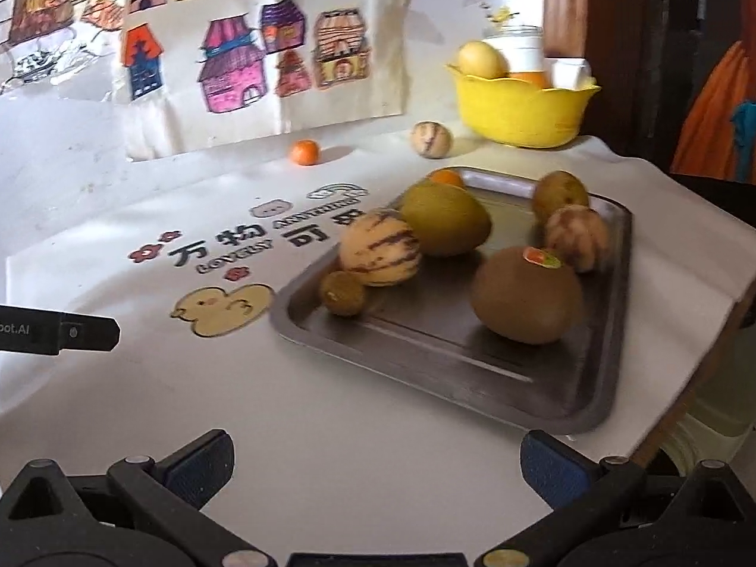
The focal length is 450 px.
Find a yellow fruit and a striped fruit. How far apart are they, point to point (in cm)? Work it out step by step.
Yellow fruit: at (449, 221), depth ≈ 29.7 cm
Striped fruit: at (379, 250), depth ≈ 26.9 cm
Difference across the image ≈ 5.5 cm
Depth difference = 29.7 - 26.9 = 2.8 cm
Distance = √(difference across the image² + depth difference²) = √(5.5² + 2.8²) = 6.2 cm
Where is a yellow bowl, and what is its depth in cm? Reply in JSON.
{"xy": [508, 111], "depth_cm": 47.7}
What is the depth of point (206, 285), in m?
0.31
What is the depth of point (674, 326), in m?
0.26
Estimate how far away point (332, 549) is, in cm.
16.4
